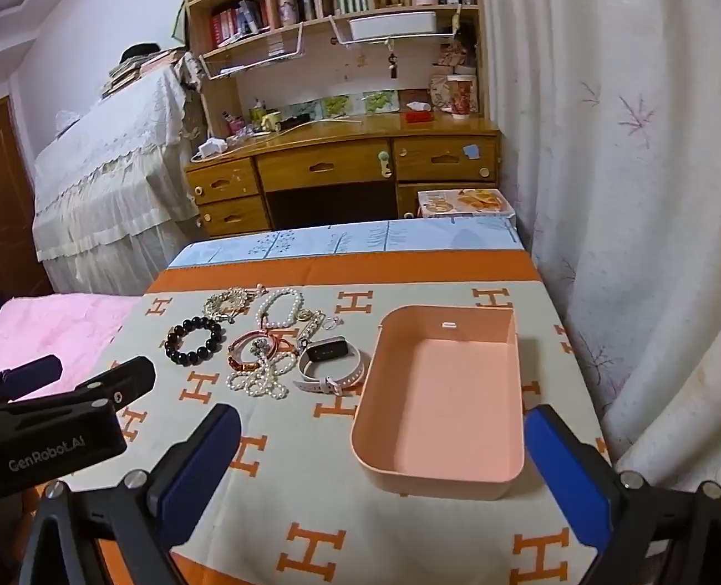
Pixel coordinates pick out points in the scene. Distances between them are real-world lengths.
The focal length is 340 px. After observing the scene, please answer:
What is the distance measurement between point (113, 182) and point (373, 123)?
1.20 metres

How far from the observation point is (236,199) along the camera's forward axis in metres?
1.25

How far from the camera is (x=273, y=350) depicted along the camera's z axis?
0.39 metres

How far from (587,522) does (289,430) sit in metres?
0.28

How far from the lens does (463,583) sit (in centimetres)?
16.5

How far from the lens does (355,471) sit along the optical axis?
25.8 cm

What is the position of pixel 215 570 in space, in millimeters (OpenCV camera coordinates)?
(-125, 225, 189)

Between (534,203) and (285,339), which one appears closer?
(285,339)

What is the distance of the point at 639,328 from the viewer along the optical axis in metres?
0.34

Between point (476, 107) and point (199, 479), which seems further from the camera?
point (476, 107)

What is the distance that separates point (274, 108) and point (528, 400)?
169.4 cm

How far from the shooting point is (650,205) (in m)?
0.27

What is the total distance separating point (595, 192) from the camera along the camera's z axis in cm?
34.3

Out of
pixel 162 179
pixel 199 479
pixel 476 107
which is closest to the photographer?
pixel 199 479

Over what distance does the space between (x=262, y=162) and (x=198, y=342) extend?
913 millimetres

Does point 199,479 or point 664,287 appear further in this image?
point 664,287

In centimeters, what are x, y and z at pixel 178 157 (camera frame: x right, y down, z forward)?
(-80.8, -60.0, 126.1)

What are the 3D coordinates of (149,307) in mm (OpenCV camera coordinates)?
(-374, 22, 516)

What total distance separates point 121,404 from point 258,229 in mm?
1273

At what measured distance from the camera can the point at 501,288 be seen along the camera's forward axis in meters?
0.41

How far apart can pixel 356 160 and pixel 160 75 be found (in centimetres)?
102.7

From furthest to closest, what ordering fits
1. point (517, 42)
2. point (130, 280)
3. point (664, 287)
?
1. point (130, 280)
2. point (517, 42)
3. point (664, 287)

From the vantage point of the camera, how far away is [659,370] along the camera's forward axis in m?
0.23
